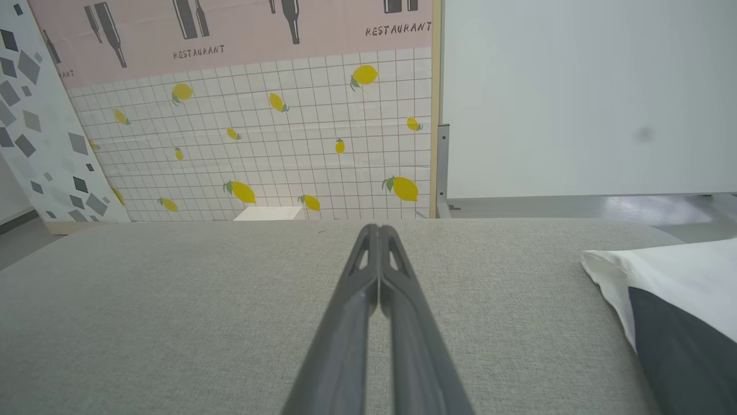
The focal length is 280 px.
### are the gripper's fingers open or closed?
closed, tips together

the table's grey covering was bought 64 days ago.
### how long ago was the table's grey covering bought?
it was bought 64 days ago.

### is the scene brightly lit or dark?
it's brightly lit with soft, even light.

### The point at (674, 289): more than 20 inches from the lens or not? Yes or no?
no

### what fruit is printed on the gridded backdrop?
yellow lemons

